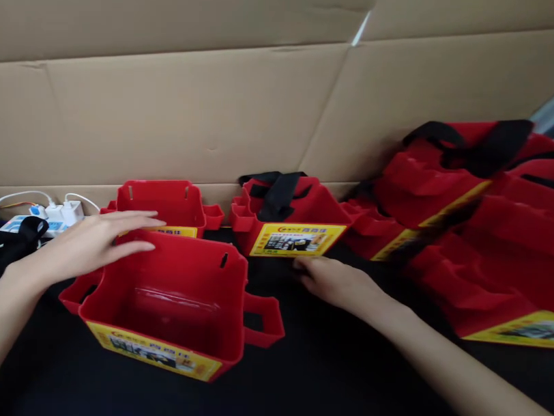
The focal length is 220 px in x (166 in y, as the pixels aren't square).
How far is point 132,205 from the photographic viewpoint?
0.35m

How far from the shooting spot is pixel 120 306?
26.7 centimetres

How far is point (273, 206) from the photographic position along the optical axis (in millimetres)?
442

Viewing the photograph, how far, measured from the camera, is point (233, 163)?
417 mm

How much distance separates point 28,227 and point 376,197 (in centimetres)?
63.9

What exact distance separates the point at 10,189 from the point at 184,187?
371 millimetres

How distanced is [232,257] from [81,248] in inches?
6.32

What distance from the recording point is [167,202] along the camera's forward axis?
0.38 metres

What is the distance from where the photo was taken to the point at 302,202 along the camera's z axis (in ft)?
1.70

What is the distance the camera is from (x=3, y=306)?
4.04 inches

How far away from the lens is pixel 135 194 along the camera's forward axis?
1.133 ft

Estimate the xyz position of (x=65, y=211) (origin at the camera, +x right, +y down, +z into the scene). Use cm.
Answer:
(-38.1, 1.5, 30.6)

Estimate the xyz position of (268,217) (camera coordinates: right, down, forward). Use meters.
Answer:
(-0.013, 0.021, 0.427)

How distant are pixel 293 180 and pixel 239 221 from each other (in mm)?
141

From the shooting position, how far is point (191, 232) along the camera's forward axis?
33.3cm

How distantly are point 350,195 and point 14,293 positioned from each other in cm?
55.4

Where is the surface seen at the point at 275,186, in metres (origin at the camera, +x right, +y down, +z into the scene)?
(-0.001, -0.050, 0.441)
